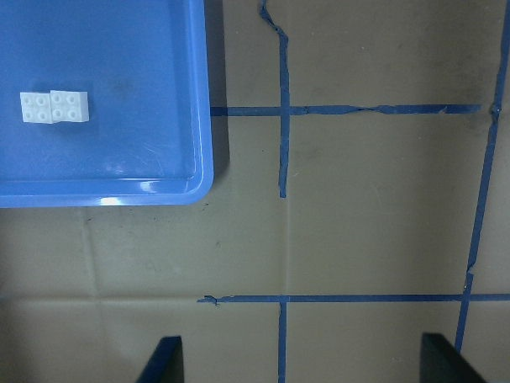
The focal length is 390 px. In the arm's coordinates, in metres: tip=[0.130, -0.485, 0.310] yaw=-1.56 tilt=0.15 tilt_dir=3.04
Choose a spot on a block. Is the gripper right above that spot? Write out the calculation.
Block: at (34, 103)
Spot straight below the gripper: (285, 188)
Offset right in the image ≈ -0.270 m
Offset up in the image ≈ 0.103 m
Image right, in the arm's axes = (cos(yaw), sin(yaw)) = (cos(-1.56), sin(-1.56)) = (0.011, -1.000)
Image up, in the arm's axes = (-sin(yaw), cos(yaw)) = (1.000, 0.011)
Move = offset right × image right + offset up × image up = -0.270 × (0.011, -1.000) + 0.103 × (1.000, 0.011) = (0.100, 0.271) m
New position = tip + move = (0.130, -0.485) + (0.100, 0.271) = (0.230, -0.214) m
Distance to move = √(0.100² + 0.271²) = 0.289 m
Lined up (within 0.02 m)? 0.289 ≥ 0.02, so no
